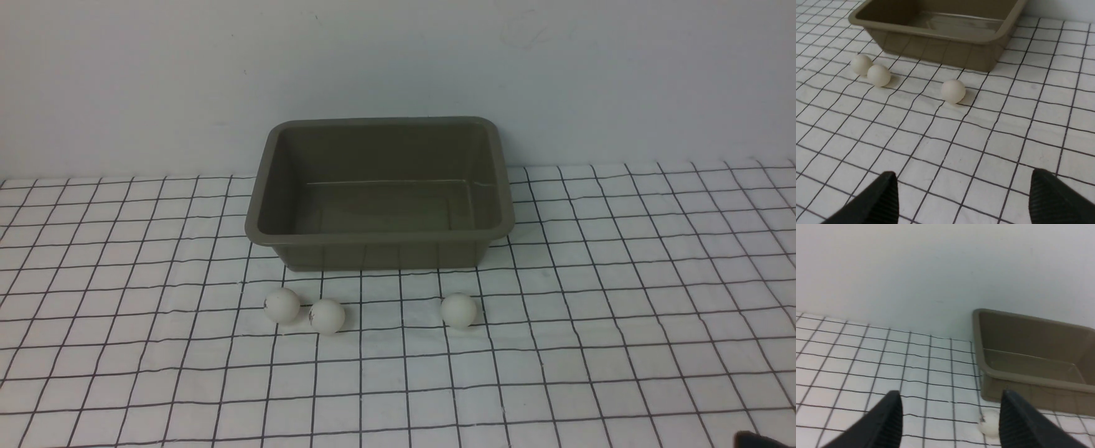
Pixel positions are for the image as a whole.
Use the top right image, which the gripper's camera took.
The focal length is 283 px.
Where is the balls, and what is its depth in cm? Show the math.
Position in the image: (952, 90)
Edges: (942, 85), (964, 97)
Apparent span = √((964 - 942)² + (97 - 85)²) = 25 px
Real span ≈ 3.9 cm
Distance from the camera = focal length · real span / apparent span = 283 · 3.9 / 25 = 44.1 cm
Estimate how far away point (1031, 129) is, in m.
0.40
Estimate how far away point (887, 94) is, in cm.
50.1
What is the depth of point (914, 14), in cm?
67.2
